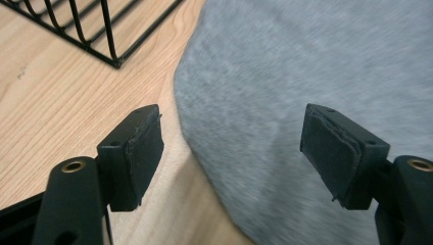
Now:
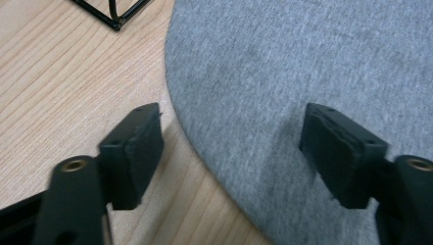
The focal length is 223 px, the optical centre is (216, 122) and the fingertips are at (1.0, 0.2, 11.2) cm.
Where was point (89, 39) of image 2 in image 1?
[96, 78]
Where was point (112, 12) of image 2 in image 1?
[112, 55]
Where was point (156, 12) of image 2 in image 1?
[149, 50]
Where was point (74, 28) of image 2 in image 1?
[84, 70]
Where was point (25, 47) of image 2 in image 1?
[47, 90]
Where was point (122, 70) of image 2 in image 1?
[122, 100]
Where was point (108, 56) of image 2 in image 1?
[111, 90]
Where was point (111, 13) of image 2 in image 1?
[112, 56]
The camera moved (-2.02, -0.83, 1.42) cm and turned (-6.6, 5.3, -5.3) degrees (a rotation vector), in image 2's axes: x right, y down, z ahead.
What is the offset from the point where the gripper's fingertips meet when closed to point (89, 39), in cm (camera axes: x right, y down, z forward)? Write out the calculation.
Match in image 1: (96, 78)
Lens distortion: small
Without the rotation = (96, 78) rotated by (6.6, -5.3, 5.3) degrees = (70, 34)
Shift in x = 70 - 89 = -19 px
Pixels from centre = 70 - 216 = -146 px
Depth = (focal length × move right - pixels from centre × move ahead) / shift = (223 × (-2.02) - (-146) × 1.42) / (-19) = (-450.46 - (-207.32)) / (-19) = -243.14 / (-19) = 12.8 cm
Right of the camera ≈ -7.4 cm
Down from the camera ≈ -4.9 cm
Offset = (right, down, depth) - fingertips = (-7.4, -4.9, 12.8) - (1.0, 0.2, 11.2) = (-8.4, -5.1, 1.6) cm
Between the fingers? no
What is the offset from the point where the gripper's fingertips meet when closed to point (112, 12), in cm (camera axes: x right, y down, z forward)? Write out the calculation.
Match in image 1: (112, 55)
Lens distortion: small
Without the rotation = (112, 55) rotated by (6.6, -5.3, 5.3) degrees = (89, 10)
Shift in x = 89 - 112 = -23 px
Pixels from centre = 89 - 216 = -127 px
Depth = (focal length × move right - pixels from centre × move ahead) / shift = (223 × (-2.02) - (-127) × 1.42) / (-23) = (-450.46 - (-180.34)) / (-23) = -270.12 / (-23) = 11.7 cm
Right of the camera = (x - centre x) × depth / focal length = (112 - 216) × 11.7 / 223 = -5.5 cm
Down from the camera = (y - centre y) × depth / focal length = (12 - 122) × 11.7 / 223 = -5.8 cm
Offset = (right, down, depth) - fingertips = (-5.5, -5.8, 11.7) - (1.0, 0.2, 11.2) = (-6.5, -6.0, 0.5) cm
Between the fingers? no
